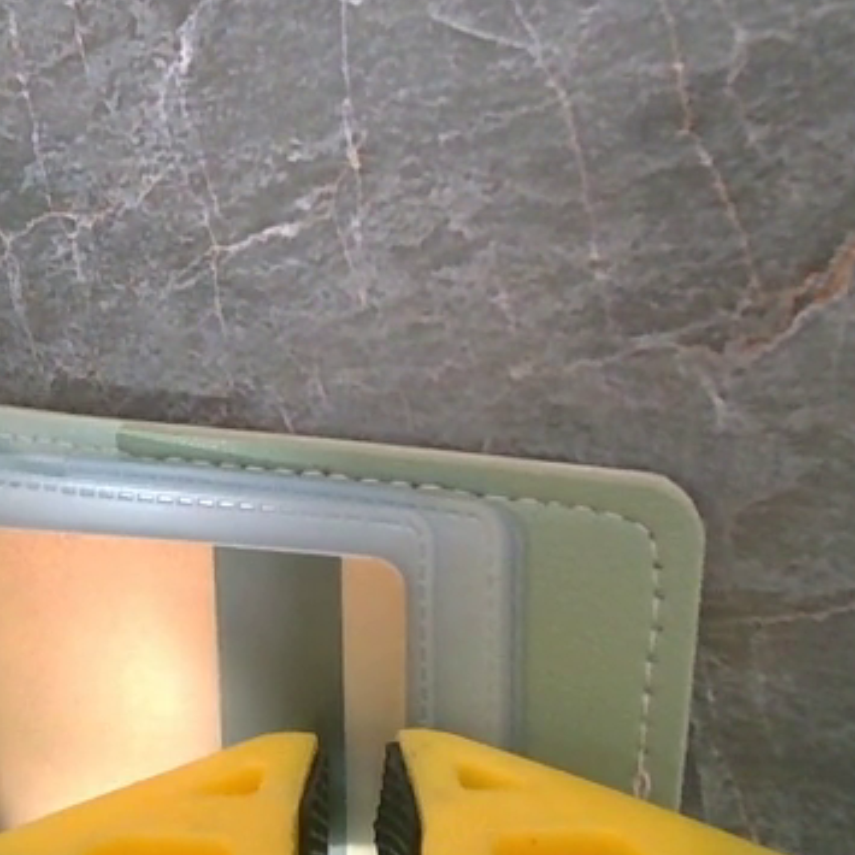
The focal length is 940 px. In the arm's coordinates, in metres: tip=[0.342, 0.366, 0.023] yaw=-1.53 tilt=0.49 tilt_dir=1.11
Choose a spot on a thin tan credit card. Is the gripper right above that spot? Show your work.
Thin tan credit card: at (87, 663)
Going straight down, the gripper lands at: (365, 770)
Offset right in the image ≈ -0.030 m
Offset up in the image ≈ 0.007 m
Image right, in the arm's axes = (cos(yaw), sin(yaw)) = (cos(-1.53), sin(-1.53)) = (0.041, -0.999)
Image up, in the arm's axes = (-sin(yaw), cos(yaw)) = (0.999, 0.041)
Move = offset right * image right + offset up * image up = -0.030 * (0.041, -0.999) + 0.007 * (0.999, 0.041) = (0.006, 0.030) m
Goal = tip + move = (0.342, 0.366) + (0.006, 0.030) = (0.348, 0.396) m
Distance to move = sqrt(0.006^2 + 0.030^2) = 0.031 m
Lined up (within 0.02 m)? 0.031 >= 0.02, so no
